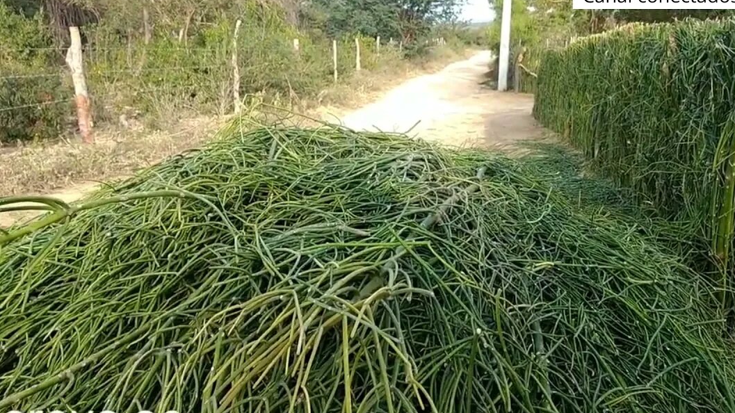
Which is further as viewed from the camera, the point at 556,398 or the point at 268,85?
the point at 268,85

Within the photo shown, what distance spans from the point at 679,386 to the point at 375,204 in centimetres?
119

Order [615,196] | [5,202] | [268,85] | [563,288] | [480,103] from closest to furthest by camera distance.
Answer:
[5,202], [563,288], [615,196], [268,85], [480,103]

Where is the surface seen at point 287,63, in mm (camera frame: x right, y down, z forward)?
(-1481, -2646, 11946)

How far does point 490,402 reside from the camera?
172 cm

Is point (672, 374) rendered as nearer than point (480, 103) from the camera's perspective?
Yes

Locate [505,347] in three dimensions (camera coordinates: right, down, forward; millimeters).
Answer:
(392, 401, 1838)

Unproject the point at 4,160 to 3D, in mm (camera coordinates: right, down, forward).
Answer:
(-3782, -475, 6662)

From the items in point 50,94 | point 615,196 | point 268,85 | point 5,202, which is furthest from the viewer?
point 268,85

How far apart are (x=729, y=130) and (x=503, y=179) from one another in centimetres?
104

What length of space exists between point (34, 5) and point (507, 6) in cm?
1275

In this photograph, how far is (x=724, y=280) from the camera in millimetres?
3107

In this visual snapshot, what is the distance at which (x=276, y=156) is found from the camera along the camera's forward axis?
2.77m

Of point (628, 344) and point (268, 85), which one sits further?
point (268, 85)

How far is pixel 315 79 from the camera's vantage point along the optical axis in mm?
13134

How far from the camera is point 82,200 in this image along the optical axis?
10.1 ft

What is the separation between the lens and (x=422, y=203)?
2.35 metres

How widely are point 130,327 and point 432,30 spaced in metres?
25.7

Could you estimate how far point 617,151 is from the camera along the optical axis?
5.04m

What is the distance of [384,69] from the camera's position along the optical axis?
20517mm

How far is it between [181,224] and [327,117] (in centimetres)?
948

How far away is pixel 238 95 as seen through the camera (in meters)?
10.5

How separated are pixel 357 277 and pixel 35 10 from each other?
43.1 ft
